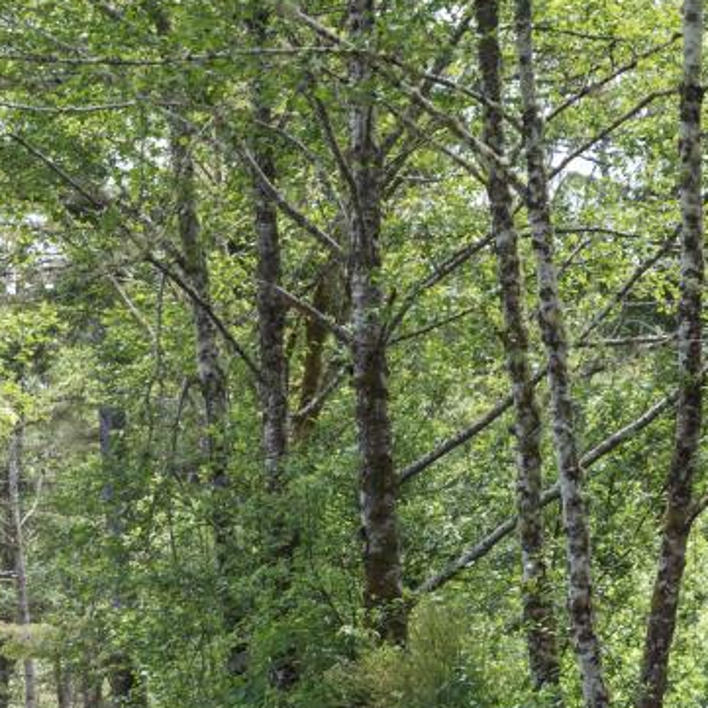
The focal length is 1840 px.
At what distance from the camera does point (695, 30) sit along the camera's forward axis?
14.3 metres

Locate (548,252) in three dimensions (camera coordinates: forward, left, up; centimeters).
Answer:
(1458, -154, 80)

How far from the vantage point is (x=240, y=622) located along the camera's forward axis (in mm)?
20278

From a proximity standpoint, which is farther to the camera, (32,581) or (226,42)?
(32,581)

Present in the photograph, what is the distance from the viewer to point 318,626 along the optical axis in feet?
60.3

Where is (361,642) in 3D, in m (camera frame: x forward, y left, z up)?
(16.70, -0.07, -2.64)

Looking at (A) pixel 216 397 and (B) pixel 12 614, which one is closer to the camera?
(A) pixel 216 397

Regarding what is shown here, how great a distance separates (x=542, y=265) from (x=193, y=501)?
7610 millimetres

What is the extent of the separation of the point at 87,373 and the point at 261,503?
14451 millimetres

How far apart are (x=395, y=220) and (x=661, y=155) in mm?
3851

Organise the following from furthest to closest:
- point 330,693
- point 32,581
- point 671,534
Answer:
point 32,581 > point 330,693 > point 671,534

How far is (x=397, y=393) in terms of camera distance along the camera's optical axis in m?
22.8

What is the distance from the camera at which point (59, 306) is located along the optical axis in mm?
29558

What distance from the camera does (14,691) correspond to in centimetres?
6269

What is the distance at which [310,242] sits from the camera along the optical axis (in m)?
24.9

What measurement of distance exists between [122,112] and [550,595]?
28.8 feet

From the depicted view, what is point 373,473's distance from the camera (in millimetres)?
17928

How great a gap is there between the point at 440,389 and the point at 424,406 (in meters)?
0.46

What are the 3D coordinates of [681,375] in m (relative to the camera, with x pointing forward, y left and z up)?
(14.43, -2.59, -0.17)

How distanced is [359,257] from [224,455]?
4.60 m

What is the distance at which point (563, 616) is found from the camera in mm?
17703

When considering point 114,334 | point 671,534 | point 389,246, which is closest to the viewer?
point 671,534

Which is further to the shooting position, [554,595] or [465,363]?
[465,363]
